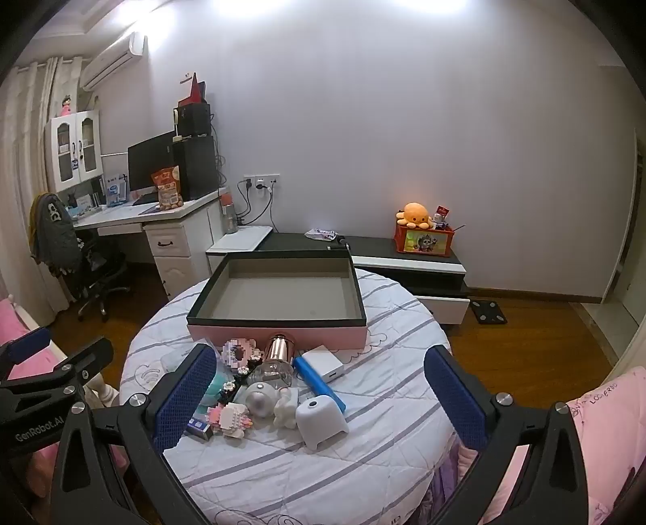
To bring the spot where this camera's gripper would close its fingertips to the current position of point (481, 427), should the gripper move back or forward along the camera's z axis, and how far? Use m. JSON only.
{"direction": "back", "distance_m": 0.075}

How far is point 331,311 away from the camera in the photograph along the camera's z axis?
0.449 m

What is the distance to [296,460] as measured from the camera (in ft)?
0.725

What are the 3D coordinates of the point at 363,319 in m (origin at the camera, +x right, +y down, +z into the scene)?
(0.064, 0.061, 0.349)

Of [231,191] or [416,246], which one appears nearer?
[416,246]

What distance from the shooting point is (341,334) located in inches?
14.16

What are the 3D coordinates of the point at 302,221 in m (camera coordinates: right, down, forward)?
(-0.103, -0.354, 1.586)

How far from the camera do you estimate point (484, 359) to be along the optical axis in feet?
3.662

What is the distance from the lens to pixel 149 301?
1605mm

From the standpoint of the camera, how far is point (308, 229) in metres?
1.608

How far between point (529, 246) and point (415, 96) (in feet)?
4.410

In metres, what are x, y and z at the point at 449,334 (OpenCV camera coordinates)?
(0.780, 0.347, 1.309)

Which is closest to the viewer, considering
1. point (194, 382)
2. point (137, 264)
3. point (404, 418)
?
point (194, 382)

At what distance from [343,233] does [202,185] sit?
93.9 cm

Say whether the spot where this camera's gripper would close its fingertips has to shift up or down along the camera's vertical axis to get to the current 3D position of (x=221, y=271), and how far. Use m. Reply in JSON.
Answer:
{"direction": "up", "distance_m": 0.046}

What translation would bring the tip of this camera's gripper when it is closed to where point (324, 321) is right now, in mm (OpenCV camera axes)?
(7, 27, 221)

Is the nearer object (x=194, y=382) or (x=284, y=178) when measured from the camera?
(x=194, y=382)

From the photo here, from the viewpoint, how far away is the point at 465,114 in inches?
41.80

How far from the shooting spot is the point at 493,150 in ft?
3.702

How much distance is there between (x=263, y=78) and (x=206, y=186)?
771 mm

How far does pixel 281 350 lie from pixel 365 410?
0.458ft

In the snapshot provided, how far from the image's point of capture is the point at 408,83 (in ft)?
3.420

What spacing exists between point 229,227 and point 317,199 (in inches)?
23.45

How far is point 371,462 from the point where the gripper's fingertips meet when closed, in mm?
198

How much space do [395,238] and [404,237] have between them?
0.415ft

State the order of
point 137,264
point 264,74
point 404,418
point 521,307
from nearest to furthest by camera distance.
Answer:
1. point 404,418
2. point 264,74
3. point 521,307
4. point 137,264
